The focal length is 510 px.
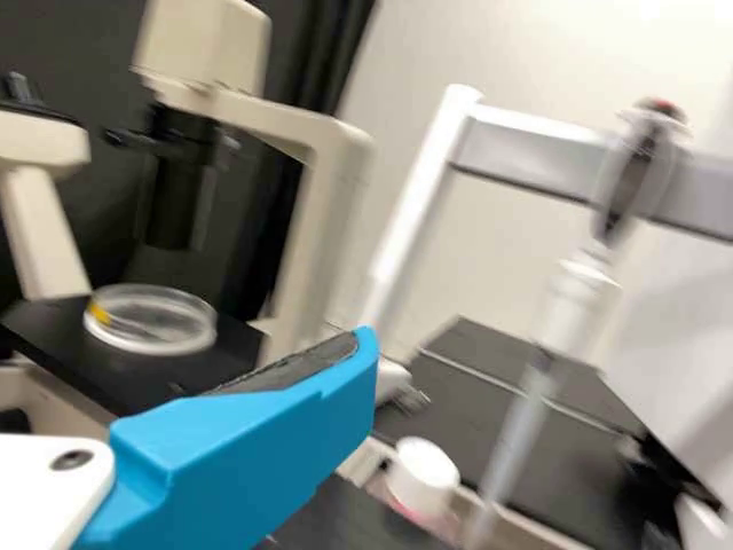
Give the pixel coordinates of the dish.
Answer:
(152,322)

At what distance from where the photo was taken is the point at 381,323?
0.402 meters

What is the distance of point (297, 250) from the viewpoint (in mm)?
337

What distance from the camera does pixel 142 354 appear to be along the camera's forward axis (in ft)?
1.303
